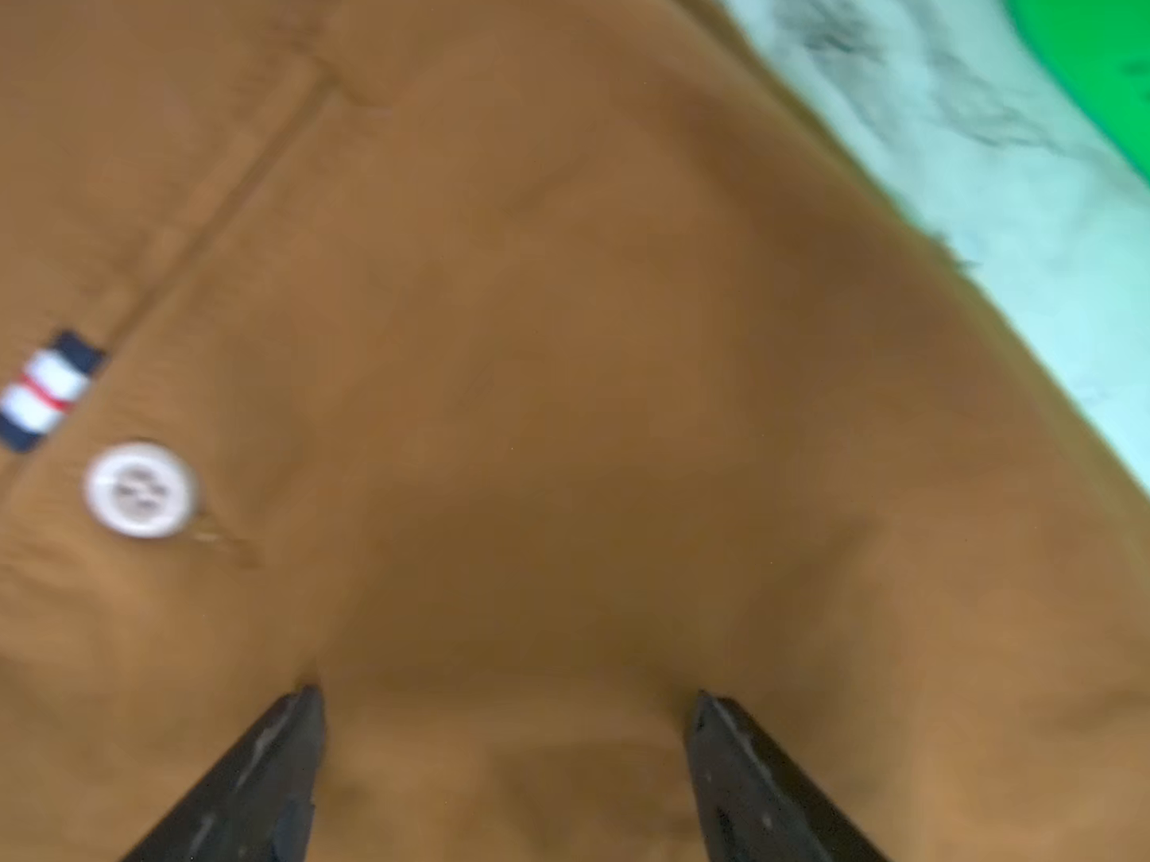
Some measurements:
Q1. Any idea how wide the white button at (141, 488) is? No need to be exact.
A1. 2 cm

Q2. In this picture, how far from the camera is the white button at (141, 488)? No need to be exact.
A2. 9 cm

